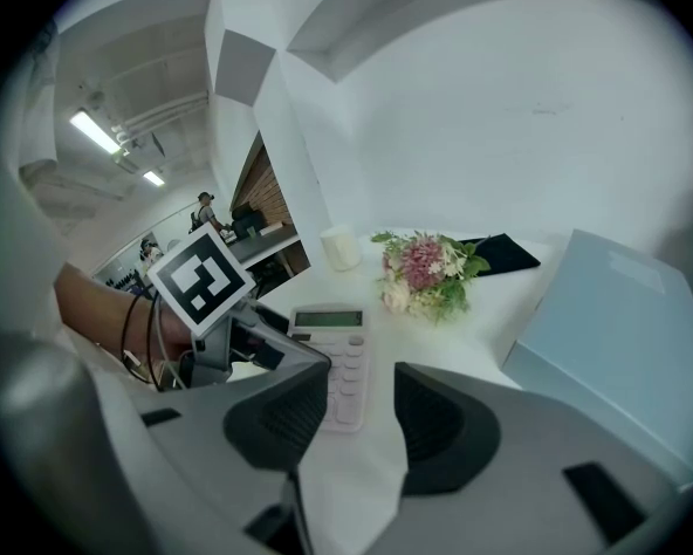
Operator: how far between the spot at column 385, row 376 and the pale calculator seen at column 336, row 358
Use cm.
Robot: 6.0 centimetres
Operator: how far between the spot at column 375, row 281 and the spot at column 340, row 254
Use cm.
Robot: 11.1 centimetres
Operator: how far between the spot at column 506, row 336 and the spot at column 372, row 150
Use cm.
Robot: 64.1 centimetres
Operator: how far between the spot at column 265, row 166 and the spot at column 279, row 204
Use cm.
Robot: 36.0 centimetres
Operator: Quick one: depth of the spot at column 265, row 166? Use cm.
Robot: Roughly 132.1 centimetres.
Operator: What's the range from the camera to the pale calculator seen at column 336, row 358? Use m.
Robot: Close to 0.195 metres.
